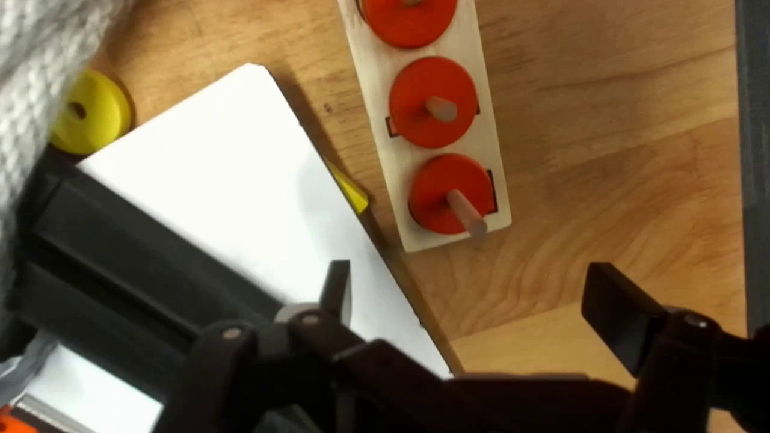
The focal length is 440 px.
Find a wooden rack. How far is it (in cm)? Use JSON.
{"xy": [418, 240], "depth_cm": 21.1}
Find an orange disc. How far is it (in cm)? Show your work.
Location: (434, 196)
Edges: (408, 202), (492, 186)
Apparent span = √((492 - 408)² + (202 - 186)²) = 86 px
Physical span ≈ 3.9 cm
Distance = focal length · physical span / apparent span = 440 · 3.9 / 86 = 20.0 cm
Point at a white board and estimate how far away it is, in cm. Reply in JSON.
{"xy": [252, 198], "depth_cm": 18.7}
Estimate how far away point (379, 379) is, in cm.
8.6
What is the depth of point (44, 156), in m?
0.17
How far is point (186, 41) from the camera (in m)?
0.19
